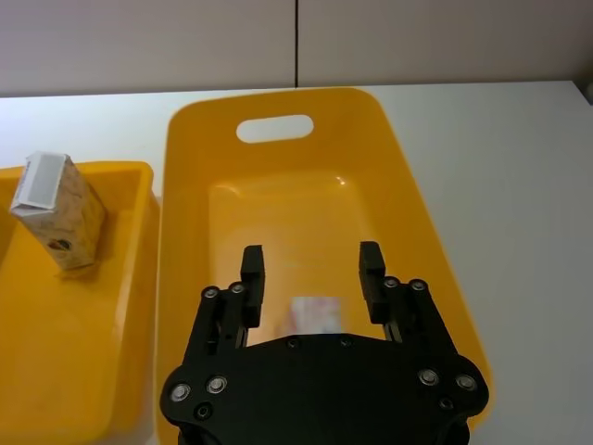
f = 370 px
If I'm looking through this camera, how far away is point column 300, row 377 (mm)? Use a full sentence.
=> Relative to the camera, point column 300, row 377 sits at a depth of 111 mm.
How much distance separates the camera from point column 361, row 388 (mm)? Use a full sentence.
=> Seen from the camera, point column 361, row 388 lies at a depth of 106 mm.
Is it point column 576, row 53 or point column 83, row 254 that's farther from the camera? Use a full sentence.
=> Checking point column 576, row 53 against point column 83, row 254, the farther from the camera turns out to be point column 576, row 53.
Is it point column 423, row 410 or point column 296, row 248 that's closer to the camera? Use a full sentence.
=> Comparing point column 423, row 410 with point column 296, row 248, the nearer to the camera is point column 423, row 410.
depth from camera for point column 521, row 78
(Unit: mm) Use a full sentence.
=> Seen from the camera, point column 521, row 78 lies at a depth of 564 mm.
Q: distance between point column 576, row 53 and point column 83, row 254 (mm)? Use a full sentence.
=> Taking depth into account, point column 576, row 53 and point column 83, row 254 are 691 mm apart.
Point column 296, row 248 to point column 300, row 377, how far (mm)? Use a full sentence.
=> Measured in 3D, the distance from point column 296, row 248 to point column 300, row 377 is 283 mm.
